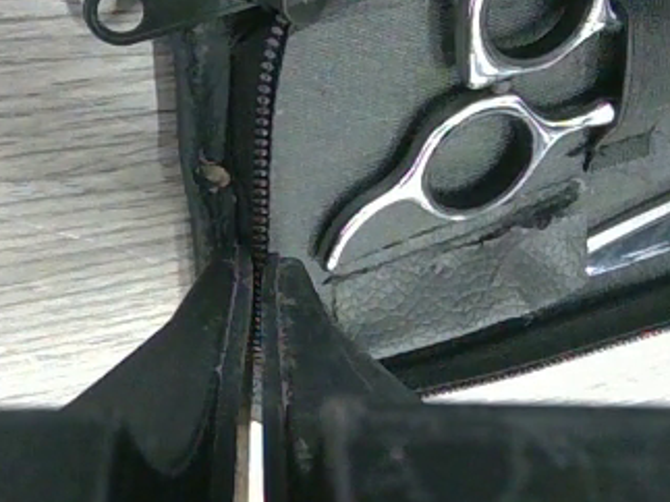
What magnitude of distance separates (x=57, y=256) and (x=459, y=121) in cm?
7.1

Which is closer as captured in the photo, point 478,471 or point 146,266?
point 478,471

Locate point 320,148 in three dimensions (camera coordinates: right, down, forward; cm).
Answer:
(-0.3, -1.7, 14.8)

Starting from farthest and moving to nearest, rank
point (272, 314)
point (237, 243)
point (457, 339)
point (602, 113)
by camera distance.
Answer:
1. point (457, 339)
2. point (602, 113)
3. point (237, 243)
4. point (272, 314)

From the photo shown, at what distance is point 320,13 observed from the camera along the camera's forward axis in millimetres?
130

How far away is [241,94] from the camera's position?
0.441 ft

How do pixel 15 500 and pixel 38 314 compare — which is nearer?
pixel 15 500

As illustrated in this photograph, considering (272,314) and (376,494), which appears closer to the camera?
(376,494)

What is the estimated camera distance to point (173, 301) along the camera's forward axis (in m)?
0.16

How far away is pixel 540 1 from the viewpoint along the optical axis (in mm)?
152

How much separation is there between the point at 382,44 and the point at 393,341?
0.06m

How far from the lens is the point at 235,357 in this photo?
0.11 metres

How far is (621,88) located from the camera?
0.562 feet

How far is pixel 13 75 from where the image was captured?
12.4 cm

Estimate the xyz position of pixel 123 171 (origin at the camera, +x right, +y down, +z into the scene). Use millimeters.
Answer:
(-34, -13, 141)

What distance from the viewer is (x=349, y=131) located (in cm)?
14.8

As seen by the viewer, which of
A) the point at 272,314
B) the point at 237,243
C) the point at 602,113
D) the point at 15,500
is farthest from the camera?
the point at 602,113

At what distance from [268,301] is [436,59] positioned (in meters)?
0.06

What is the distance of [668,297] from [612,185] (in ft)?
0.14

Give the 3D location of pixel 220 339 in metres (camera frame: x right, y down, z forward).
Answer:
(-0.013, 0.010, 0.104)

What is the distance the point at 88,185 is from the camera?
14.0 centimetres

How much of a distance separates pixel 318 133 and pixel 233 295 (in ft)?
0.12

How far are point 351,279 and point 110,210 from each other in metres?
0.05
